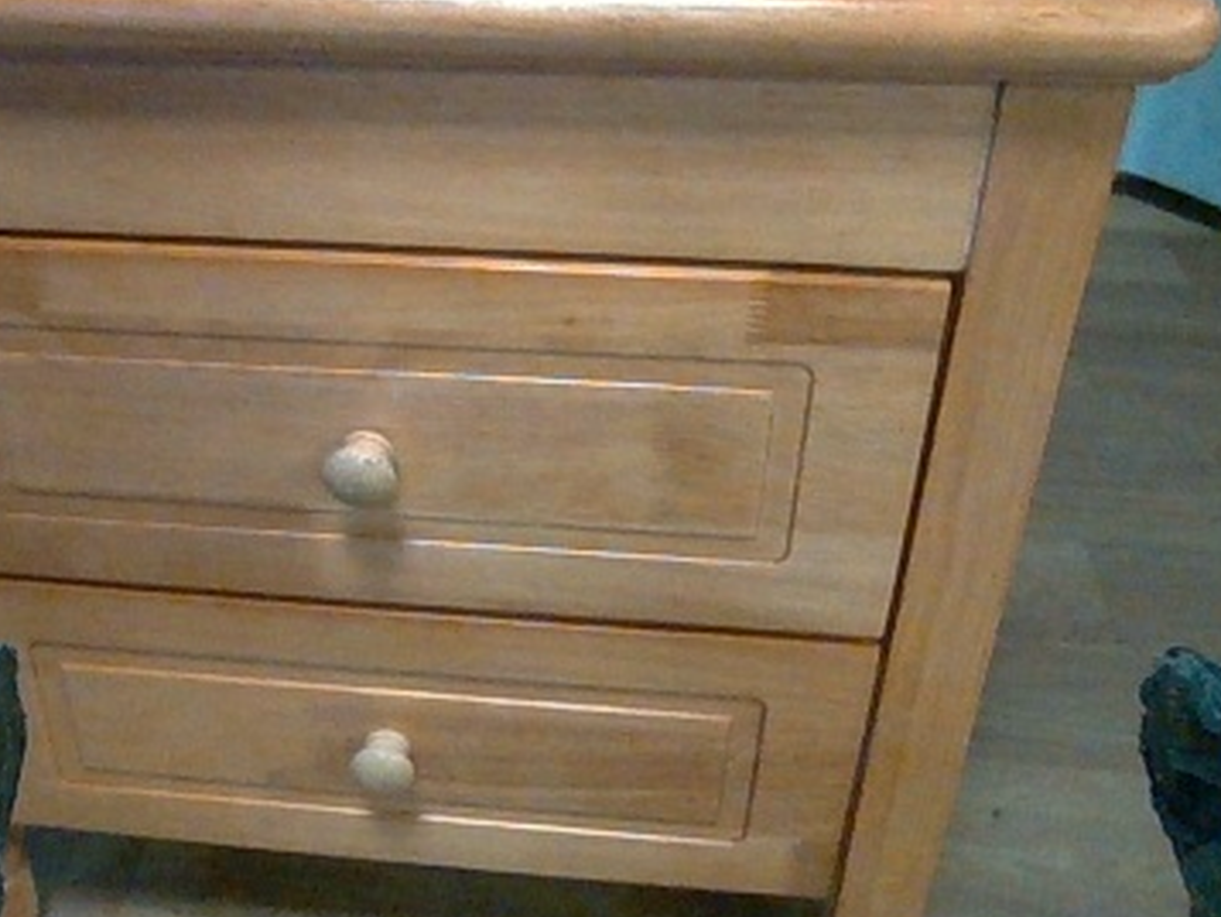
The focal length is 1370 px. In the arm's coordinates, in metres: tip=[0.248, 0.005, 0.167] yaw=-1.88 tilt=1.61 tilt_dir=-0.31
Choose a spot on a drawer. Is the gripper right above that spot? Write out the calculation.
Drawer: at (141, 436)
Going straight down, the gripper lands: below the image
Gap right in the image: about -0.127 m
Gap up in the image: about 0.354 m
Image right, in the arm's axes = (cos(yaw), sin(yaw)) = (cos(-1.88), sin(-1.88)) = (-0.304, -0.953)
Image up, in the arm's axes = (-sin(yaw), cos(yaw)) = (0.953, -0.304)
Move = gap right * image right + gap up * image up = -0.127 * (-0.304, -0.953) + 0.354 * (0.953, -0.304) = (0.376, 0.013) m
Goal = tip + move = (0.248, 0.005) + (0.376, 0.013) = (0.624, 0.018) m
Length of the move = sqrt(0.376^2 + 0.013^2) = 0.376 m
Lined up (within 0.02 m)? 0.376 >= 0.02, so no
